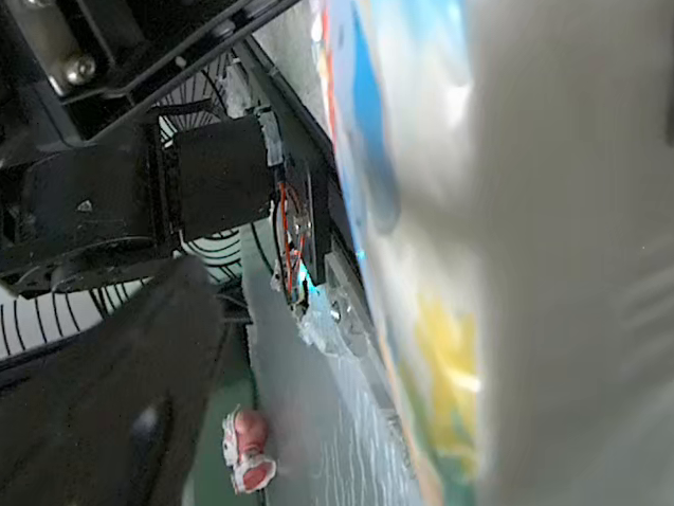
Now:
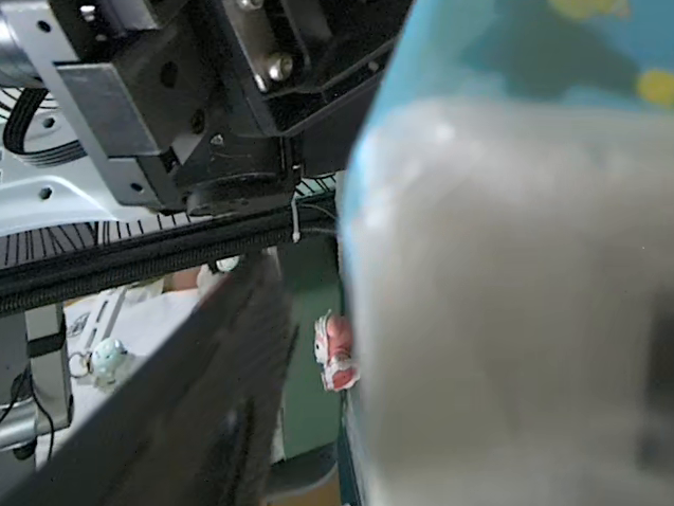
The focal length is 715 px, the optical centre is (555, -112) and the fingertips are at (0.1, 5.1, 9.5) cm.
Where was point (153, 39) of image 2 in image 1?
out of view
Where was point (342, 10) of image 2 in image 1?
[160, 15]
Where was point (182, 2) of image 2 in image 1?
out of view
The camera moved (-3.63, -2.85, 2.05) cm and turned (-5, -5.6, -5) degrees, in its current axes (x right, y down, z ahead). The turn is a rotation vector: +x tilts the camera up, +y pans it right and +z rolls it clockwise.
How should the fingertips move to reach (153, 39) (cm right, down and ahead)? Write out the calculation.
Match in image 1: out of view, so can't triangulate
Depth by eye: about 16.7 cm
Right of the camera: about -9.4 cm
Down from the camera: about 3.3 cm
Offset = (right, down, depth) - fingertips = (-9.4, 3.3, 16.7) - (0.1, 5.1, 9.5) = (-9.5, -1.8, 7.2) cm
Between the fingers? no
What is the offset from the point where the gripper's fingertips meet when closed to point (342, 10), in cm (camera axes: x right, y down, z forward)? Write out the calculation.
Match in image 1: (160, 15)
Lens distortion: small
With the camera's turn undone = (160, 15) rotated by (5, 5.6, 5) degrees = (244, -83)
Disparity in x = 244 - 342 = -98 px
Pixels from centre = 244 - 555 = -311 px
Depth = (focal length * move right - pixels from centre * move ahead) / disparity = (715 * (-3.63) - (-311) * 2.05) / (-98) = (-2595.45 - (-637.55)) / (-98) = -1957.9 / (-98) = 20.0 cm
Right of the camera: about -6.0 cm
Down from the camera: about 3.2 cm
Offset = (right, down, depth) - fingertips = (-6.0, 3.2, 20.0) - (0.1, 5.1, 9.5) = (-6.1, -1.9, 10.5) cm
Between the fingers? no
